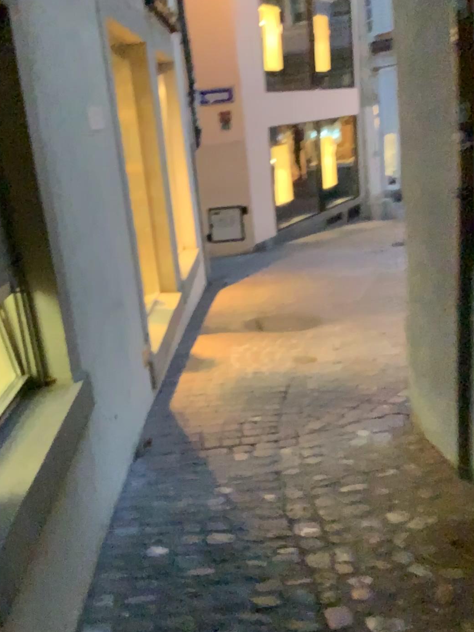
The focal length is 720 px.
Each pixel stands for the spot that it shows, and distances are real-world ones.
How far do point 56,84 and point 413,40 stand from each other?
135cm

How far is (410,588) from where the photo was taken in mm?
2209

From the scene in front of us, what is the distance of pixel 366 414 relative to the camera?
12.3ft

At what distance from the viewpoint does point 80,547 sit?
7.45 feet

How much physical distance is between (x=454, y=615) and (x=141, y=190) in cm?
353

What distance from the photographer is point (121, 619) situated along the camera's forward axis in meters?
2.17

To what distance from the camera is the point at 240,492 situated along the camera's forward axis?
301 cm

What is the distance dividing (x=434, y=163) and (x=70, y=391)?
164 cm

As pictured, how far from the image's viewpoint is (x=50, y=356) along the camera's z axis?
236 centimetres

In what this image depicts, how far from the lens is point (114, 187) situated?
3750mm

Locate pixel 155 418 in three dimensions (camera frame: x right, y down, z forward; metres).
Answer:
(-0.45, 0.57, 4.03)

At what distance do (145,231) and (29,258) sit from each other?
2625 millimetres

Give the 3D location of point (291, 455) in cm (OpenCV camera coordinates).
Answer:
(25, 65, 335)

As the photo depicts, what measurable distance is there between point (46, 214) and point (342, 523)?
59.9 inches

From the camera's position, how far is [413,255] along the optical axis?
3132mm

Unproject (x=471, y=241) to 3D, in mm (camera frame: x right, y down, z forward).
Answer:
(837, -265, 2589)

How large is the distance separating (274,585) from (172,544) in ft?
1.53

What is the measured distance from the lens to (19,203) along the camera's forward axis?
2.26m
